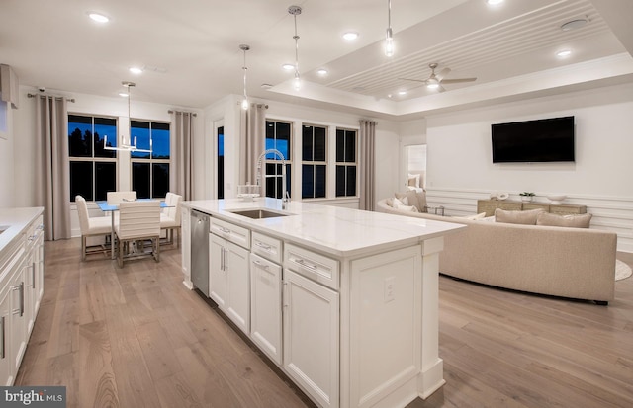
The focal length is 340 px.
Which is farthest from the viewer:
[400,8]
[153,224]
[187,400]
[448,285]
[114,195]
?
[114,195]

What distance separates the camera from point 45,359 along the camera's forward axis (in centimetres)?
226

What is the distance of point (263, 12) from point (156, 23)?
3.70 ft

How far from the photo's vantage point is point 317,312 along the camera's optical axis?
1687mm

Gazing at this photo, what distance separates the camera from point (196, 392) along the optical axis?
193cm

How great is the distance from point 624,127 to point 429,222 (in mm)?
5414

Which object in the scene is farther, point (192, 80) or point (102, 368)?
point (192, 80)

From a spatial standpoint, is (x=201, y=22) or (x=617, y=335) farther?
(x=201, y=22)

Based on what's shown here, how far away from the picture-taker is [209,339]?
2.56m

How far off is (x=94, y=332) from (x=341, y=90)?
5.84 metres

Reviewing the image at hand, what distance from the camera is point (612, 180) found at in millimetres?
5574

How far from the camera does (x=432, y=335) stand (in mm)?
1976

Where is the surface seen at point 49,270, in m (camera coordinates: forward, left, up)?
(4.25, 3.37, -0.84)

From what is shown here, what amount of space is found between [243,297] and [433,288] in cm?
131

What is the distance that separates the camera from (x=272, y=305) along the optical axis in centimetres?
205

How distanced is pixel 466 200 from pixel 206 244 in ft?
20.6

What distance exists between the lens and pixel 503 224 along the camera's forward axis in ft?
11.6

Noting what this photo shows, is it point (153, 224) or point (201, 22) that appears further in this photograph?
point (153, 224)

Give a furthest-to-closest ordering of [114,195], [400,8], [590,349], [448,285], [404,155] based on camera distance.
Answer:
[404,155] → [114,195] → [448,285] → [400,8] → [590,349]

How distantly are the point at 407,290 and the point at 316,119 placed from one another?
243 inches

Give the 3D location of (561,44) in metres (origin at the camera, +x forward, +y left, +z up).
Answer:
(4.46, -3.24, 2.11)

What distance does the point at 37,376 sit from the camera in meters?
2.06

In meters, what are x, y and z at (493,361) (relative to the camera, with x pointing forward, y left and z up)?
(2.24, -1.18, -1.05)
